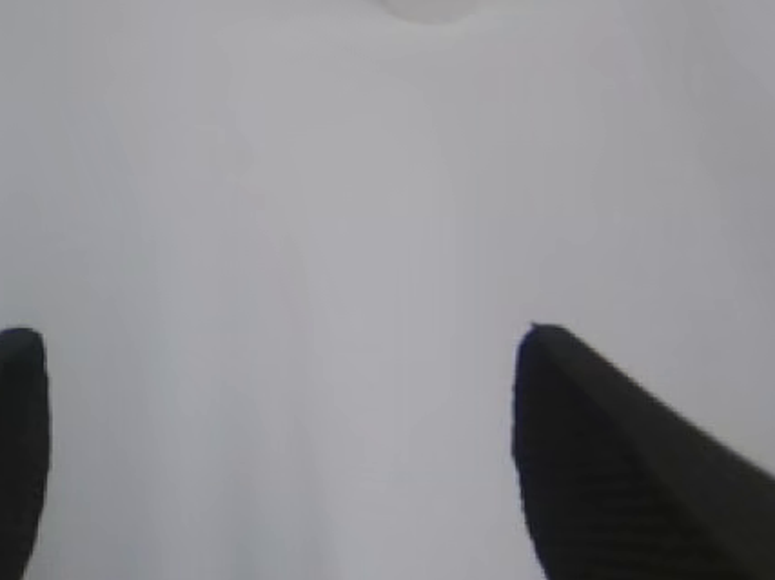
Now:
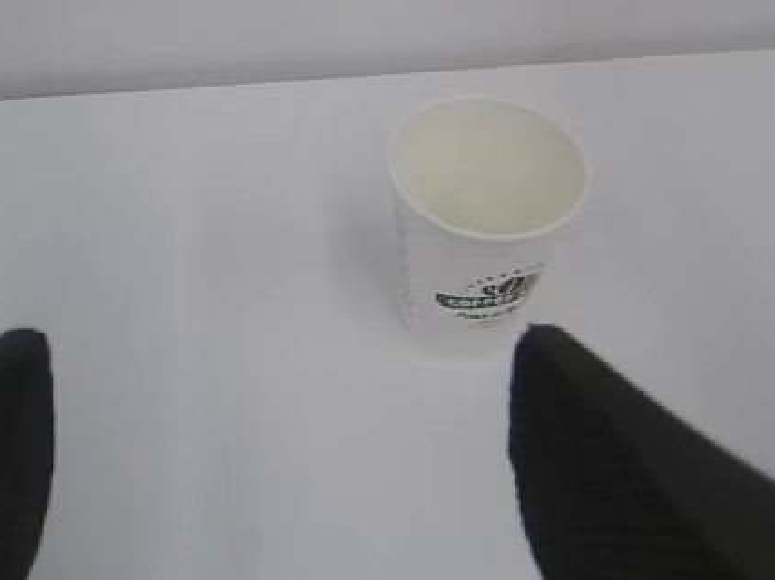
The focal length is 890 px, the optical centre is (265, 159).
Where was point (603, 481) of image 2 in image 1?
on the gripper
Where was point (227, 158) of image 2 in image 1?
out of view
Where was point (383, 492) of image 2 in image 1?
[355, 117]
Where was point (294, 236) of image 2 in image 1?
out of view
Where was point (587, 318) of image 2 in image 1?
out of view
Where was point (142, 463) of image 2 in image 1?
[140, 95]
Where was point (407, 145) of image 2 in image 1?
out of view
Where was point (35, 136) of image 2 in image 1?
out of view
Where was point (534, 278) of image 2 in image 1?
out of view
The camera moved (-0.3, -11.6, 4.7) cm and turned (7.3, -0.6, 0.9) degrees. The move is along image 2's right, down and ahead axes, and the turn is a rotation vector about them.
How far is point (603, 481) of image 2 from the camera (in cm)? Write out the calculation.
Same point in image 1: it moves with the camera, so can't triangulate
Depth: about 9.0 cm
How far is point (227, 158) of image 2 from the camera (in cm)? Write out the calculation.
Same point in image 1: out of view, so can't triangulate
Depth: about 56.1 cm
